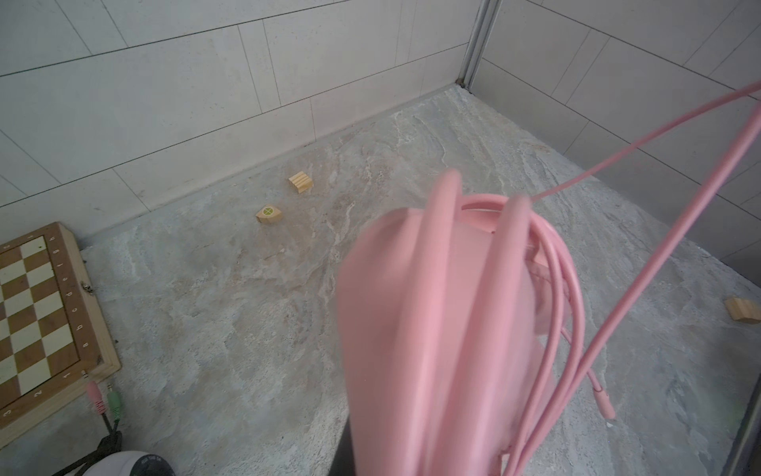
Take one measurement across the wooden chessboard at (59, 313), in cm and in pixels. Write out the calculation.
True span ≈ 24.3 cm
Opposite edges: (59, 224), (59, 408)
Apparent span = 408 - 224 = 184 px
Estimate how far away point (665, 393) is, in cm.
34.4
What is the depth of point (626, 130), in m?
0.532
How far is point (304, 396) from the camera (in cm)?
31.8
